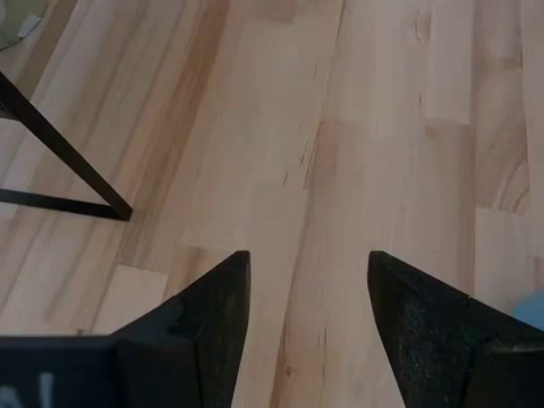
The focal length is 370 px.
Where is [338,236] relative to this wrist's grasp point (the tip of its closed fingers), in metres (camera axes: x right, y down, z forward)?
(0.040, 0.006, 0.184)

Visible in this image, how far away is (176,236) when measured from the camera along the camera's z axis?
29.4 centimetres

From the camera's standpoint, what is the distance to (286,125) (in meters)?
0.33

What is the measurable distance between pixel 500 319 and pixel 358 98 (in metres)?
0.30

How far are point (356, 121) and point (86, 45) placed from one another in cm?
27.4

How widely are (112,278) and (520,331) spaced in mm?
279

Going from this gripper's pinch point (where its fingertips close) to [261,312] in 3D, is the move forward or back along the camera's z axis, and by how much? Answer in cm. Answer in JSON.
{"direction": "forward", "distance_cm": 16.4}

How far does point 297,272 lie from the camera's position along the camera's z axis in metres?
0.28

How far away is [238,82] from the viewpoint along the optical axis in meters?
0.35

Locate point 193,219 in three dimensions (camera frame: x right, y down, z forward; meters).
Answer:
(-0.064, 0.012, 0.300)

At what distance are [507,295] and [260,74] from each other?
0.28 metres

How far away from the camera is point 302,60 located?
35.8 centimetres

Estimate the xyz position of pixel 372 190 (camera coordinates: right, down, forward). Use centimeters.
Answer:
(8.5, -1.1, 30.7)

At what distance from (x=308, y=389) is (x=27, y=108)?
0.781ft

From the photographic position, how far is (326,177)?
1.024 ft

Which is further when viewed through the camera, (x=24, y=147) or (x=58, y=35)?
(x=24, y=147)

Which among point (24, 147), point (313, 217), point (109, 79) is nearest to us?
point (313, 217)

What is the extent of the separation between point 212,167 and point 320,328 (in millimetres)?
158

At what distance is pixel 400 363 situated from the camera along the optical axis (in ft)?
0.28

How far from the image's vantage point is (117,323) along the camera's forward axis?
0.888 feet

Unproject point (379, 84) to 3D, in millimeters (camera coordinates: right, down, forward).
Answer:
(102, -114, 346)

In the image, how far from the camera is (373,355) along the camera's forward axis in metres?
0.26

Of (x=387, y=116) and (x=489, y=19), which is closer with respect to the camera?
(x=387, y=116)

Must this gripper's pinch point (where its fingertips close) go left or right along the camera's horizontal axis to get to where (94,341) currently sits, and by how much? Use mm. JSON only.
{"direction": "left", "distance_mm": 31}

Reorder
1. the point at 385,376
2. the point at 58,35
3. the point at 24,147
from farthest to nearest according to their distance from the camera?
the point at 24,147 → the point at 385,376 → the point at 58,35

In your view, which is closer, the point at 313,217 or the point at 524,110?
the point at 313,217

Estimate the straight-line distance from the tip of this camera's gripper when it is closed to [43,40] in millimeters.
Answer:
178
